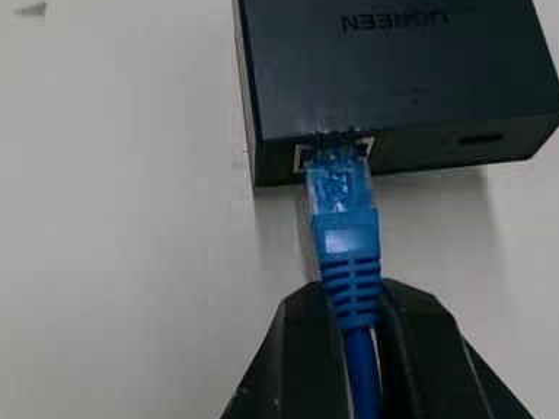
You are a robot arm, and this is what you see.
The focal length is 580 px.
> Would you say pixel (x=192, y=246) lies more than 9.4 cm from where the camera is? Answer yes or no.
Yes.
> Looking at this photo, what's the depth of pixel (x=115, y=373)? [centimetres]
Around 11.6 cm.
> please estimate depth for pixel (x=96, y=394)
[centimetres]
11.4 cm from the camera.
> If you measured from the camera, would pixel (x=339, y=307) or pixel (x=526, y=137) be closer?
Pixel (x=339, y=307) is nearer.
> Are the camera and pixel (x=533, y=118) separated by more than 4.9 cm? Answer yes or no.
Yes.
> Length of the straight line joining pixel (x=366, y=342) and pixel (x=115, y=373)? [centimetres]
Best guess: 5.5 cm.
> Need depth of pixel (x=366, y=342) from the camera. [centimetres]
It's 8.9 cm away.
